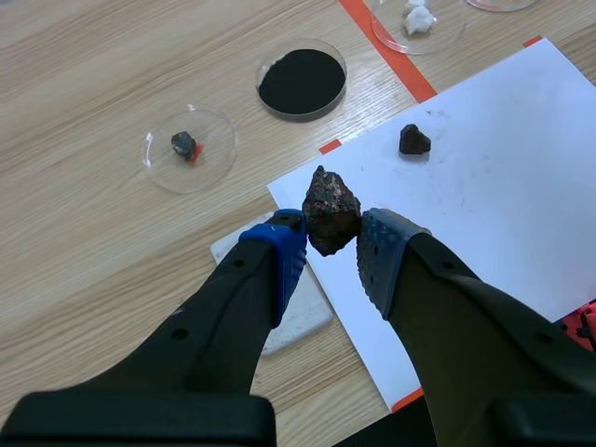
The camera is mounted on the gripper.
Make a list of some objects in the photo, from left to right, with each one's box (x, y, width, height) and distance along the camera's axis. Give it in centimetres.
petri dish: [142, 104, 95, 90], 35.1 cm
petri dish: [255, 38, 92, 84], 35.2 cm
black powder: [259, 49, 86, 66], 35.1 cm
white paper sheet: [269, 40, 327, 367], 30.3 cm
petri dish: [371, 0, 96, 55], 36.0 cm
white rock: [405, 6, 31, 29], 34.7 cm

